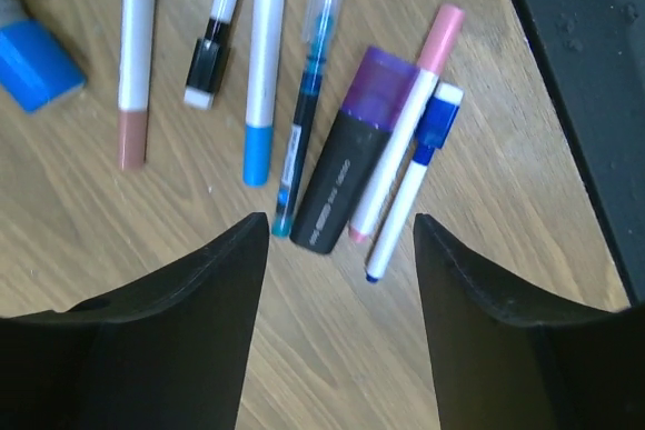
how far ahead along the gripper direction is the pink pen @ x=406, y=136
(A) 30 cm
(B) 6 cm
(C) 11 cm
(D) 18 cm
(B)
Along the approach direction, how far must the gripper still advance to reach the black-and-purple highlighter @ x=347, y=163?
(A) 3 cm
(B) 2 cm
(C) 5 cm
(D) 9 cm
(C)
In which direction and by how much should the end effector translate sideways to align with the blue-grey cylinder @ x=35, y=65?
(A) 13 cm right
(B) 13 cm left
(B)
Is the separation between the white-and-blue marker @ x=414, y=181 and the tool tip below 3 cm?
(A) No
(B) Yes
(A)
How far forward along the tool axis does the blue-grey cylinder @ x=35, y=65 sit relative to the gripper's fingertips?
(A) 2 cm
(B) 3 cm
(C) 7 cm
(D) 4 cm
(C)
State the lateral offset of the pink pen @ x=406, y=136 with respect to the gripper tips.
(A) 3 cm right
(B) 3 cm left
(A)
